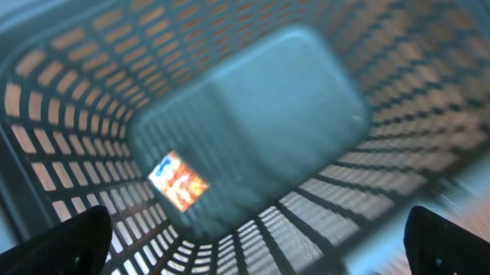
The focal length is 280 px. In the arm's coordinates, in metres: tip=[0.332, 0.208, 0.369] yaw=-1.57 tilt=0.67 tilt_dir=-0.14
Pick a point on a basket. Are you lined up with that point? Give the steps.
Basket: pixel (326, 82)
Going straight down, the gripper lands at: (227, 191)
Offset right in the picture ≈ 0.165 m
Offset up in the picture ≈ 0.184 m
Picture right, in the arm's axes = (cos(yaw), sin(yaw)) = (cos(-1.57), sin(-1.57)) = (0.001, -1.000)
Picture up, in the arm's axes = (-sin(yaw), cos(yaw)) = (1.000, 0.001)
Move = offset right * picture right + offset up * picture up = 0.165 * (0.001, -1.000) + 0.184 * (1.000, 0.001) = (0.184, -0.165) m
Goal = tip + move = (0.332, 0.208) + (0.184, -0.165) = (0.516, 0.043) m
Length of the move = sqrt(0.184^2 + (-0.165)^2) = 0.247 m
Lined up (within 0.02 m)? 0.247 >= 0.02, so no
